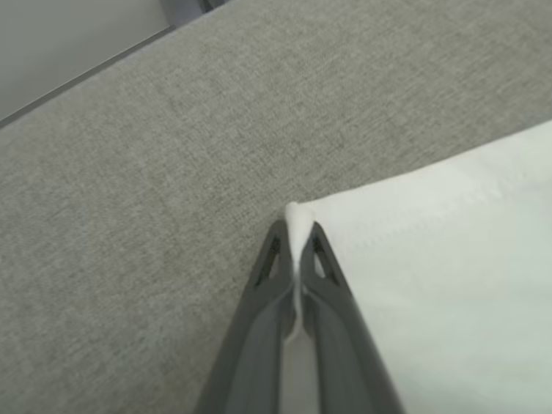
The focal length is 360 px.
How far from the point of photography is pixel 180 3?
1.407 feet

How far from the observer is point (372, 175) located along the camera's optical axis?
111mm

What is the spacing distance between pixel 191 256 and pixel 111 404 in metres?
0.044

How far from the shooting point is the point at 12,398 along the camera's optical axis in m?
0.101

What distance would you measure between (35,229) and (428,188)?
0.403ft

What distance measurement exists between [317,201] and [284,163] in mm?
17

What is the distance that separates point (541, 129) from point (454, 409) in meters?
0.092

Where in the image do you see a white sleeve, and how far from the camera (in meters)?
(495,269), 0.097 meters

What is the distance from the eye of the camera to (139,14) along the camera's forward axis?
0.427 metres

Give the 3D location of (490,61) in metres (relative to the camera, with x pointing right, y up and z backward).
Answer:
(0.078, 0.053, -0.123)

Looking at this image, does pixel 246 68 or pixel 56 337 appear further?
pixel 246 68

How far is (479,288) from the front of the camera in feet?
0.314

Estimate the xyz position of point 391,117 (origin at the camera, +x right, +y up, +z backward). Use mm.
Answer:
(39, 30, -118)

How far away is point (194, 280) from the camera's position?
0.348 ft

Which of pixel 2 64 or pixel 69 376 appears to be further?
pixel 2 64

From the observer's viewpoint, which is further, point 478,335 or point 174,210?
point 174,210

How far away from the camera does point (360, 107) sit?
0.395 ft

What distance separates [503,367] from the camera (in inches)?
3.47
